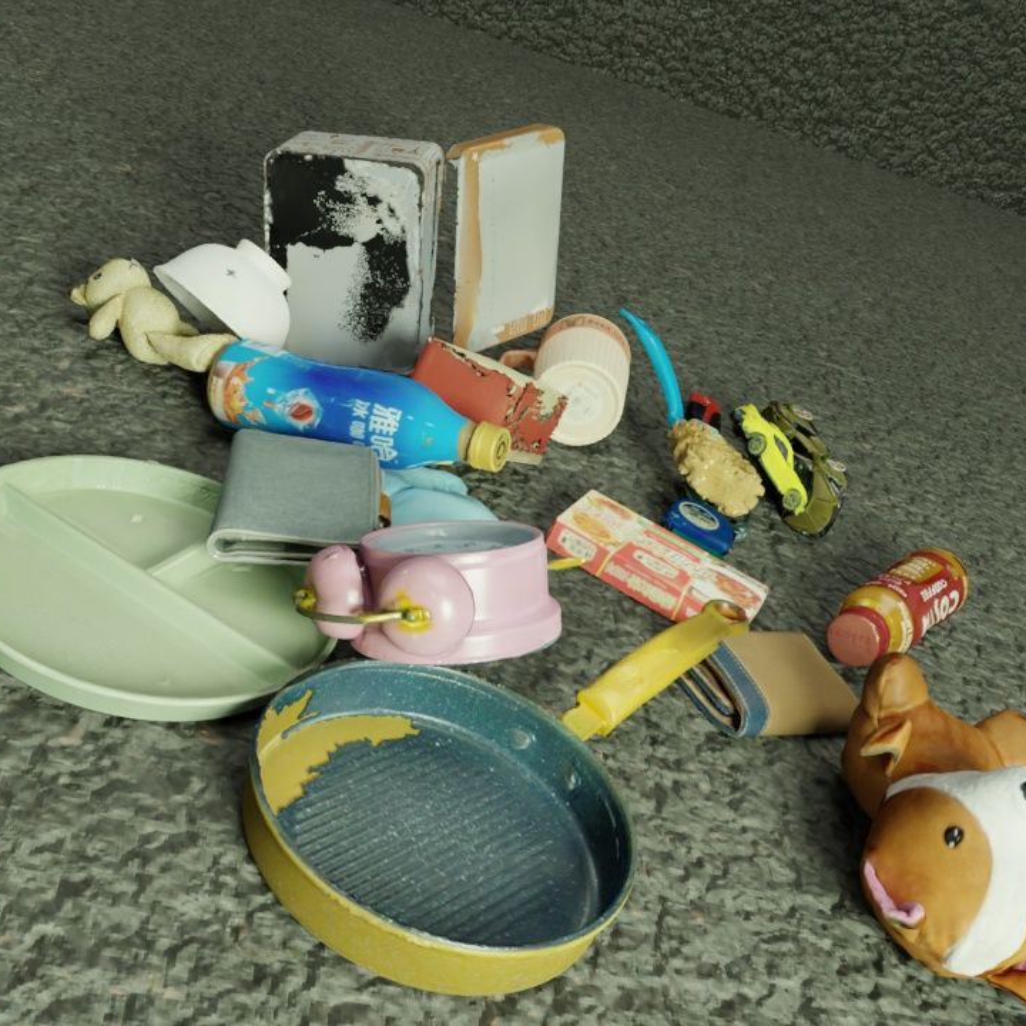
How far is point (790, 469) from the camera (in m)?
1.115
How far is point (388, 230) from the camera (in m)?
0.998
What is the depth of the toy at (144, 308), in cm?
97.7
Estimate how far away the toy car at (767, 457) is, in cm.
107.2
